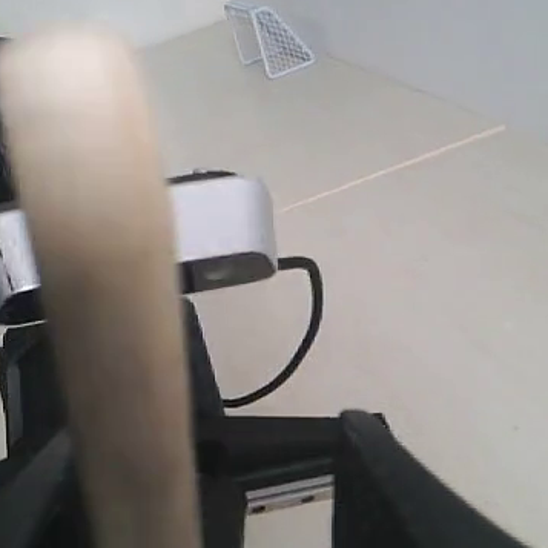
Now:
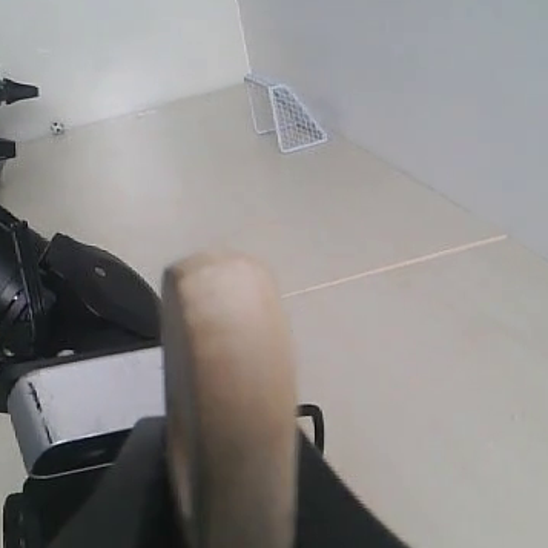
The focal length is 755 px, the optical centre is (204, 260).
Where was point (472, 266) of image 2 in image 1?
[470, 156]
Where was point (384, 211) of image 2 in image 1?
[377, 117]
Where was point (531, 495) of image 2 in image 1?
[545, 355]
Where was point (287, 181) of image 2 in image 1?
[277, 103]
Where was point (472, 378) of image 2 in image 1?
[477, 258]
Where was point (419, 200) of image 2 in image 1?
[412, 103]
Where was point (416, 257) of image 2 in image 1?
[413, 155]
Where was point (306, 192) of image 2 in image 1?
[296, 111]
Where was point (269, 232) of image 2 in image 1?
[262, 151]
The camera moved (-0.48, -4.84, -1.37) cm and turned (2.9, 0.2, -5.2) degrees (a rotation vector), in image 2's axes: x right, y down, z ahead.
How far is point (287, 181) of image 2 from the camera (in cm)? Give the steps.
Match in image 1: (277, 103)
Lens distortion: small
Corrected for the turn = (277, 103) rotated by (-2.9, -0.2, 5.2) degrees = (286, 150)
Parallax in y = 150 - 181 = -31 px
Pixels from centre = 150 - 260 = -110 px
Depth = (focal length · move down - pixels from centre · move ahead) / parallax = (755 · (-4.84) - (-110) · (-1.37)) / (-31) = (-3654.2 - 150.7) / (-31) = -3804.9 / (-31) = 122.7 cm
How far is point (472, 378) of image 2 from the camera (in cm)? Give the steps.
Match in image 1: (477, 258)
Lens distortion: small
Corrected for the turn = (477, 258) rotated by (-2.9, -0.2, 5.2) degrees = (472, 321)
Parallax in y = 321 - 378 = -57 px
Pixels from centre = 321 - 260 = 61 px
Depth = (focal length · move down - pixels from centre · move ahead) / parallax = (755 · (-4.84) - 61 · (-1.37)) / (-57) = (-3654.2 - (-83.57)) / (-57) = -3570.63 / (-57) = 62.6 cm
